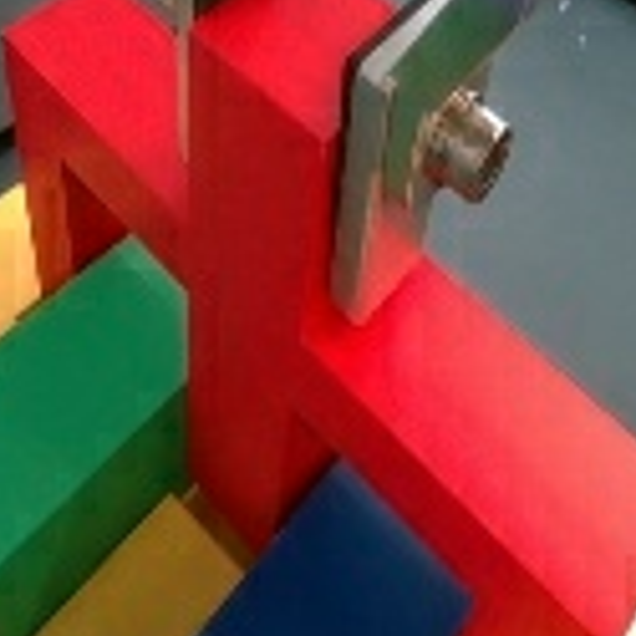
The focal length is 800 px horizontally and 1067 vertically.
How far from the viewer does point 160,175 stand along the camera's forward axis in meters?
0.16

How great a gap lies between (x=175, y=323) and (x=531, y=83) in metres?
0.31

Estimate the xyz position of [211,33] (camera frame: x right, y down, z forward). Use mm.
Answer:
(-18, -35, 130)

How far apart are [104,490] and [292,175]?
75mm

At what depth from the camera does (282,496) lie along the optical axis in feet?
0.57

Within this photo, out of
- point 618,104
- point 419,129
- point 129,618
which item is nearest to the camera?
point 419,129

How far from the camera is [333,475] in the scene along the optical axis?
173mm

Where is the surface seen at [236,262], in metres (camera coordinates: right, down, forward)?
(-0.015, -0.008, 0.148)

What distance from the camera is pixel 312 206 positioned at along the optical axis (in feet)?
0.42

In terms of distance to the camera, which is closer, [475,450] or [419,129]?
[419,129]

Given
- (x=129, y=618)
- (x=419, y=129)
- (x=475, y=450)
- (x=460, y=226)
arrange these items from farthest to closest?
(x=460, y=226)
(x=129, y=618)
(x=475, y=450)
(x=419, y=129)

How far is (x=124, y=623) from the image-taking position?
0.18 m

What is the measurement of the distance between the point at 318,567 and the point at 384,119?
76 millimetres

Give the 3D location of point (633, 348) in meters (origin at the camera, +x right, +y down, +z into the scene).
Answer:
(0.129, 0.010, 0.341)

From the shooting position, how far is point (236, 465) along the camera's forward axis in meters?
0.18

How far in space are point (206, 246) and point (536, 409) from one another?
6.5 cm

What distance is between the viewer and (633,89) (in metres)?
0.46

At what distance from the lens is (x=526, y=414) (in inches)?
5.61

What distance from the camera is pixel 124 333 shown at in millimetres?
186

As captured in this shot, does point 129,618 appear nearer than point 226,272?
No

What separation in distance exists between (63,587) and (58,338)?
4.3cm

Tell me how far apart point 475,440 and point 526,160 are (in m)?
0.29

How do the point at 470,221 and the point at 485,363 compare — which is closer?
the point at 485,363
